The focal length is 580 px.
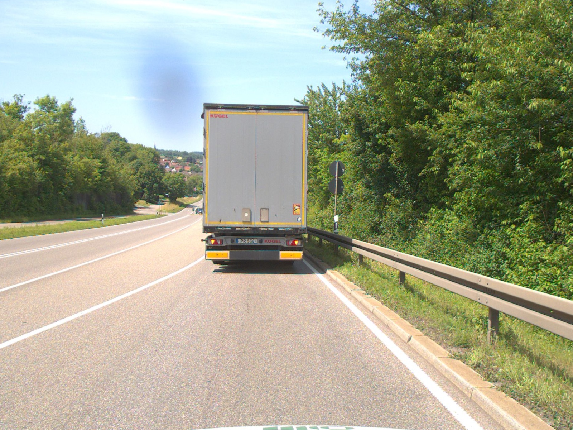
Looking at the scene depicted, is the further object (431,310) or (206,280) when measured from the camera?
(206,280)

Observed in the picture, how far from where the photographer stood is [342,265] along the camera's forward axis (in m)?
14.7

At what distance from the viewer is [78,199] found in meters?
76.2

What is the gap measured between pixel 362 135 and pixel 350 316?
579 inches

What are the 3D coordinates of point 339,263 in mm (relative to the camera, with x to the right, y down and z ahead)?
(1379, 1204, 15051)

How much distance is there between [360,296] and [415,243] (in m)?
8.60

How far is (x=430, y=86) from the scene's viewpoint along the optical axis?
15.2m

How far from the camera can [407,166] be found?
69.4ft

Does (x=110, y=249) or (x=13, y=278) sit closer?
(x=13, y=278)

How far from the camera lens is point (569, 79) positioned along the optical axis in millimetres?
10354

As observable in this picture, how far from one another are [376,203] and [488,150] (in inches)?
551

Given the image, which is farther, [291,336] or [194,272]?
[194,272]

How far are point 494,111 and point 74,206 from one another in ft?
219

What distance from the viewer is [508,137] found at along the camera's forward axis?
12.2 m

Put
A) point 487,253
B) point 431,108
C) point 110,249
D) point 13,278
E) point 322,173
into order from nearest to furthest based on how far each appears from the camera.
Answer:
point 487,253 < point 13,278 < point 431,108 < point 110,249 < point 322,173

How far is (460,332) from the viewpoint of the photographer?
6485 millimetres

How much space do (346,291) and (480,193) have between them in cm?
399

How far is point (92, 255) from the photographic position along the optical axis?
62.2ft

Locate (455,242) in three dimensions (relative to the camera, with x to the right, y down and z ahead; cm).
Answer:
(413, 64, 1421)

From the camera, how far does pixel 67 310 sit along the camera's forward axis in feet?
28.4

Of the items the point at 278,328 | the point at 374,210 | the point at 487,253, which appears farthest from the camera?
the point at 374,210

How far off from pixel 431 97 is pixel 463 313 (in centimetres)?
908

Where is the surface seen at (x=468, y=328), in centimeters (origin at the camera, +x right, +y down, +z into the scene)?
(216, 128, 688)
